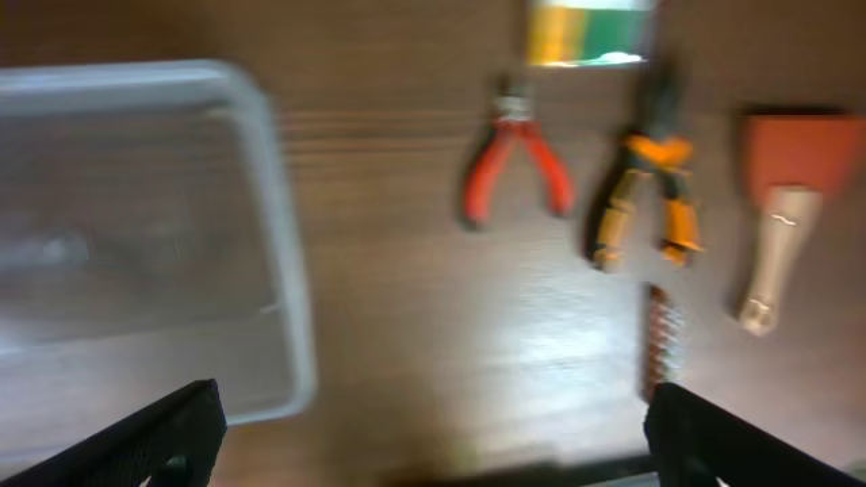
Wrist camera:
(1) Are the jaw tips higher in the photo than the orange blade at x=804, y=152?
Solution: no
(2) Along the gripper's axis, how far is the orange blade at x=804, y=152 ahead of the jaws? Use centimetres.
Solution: 26.6 centimetres
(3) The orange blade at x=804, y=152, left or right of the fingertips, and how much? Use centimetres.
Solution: right by 28.9 centimetres
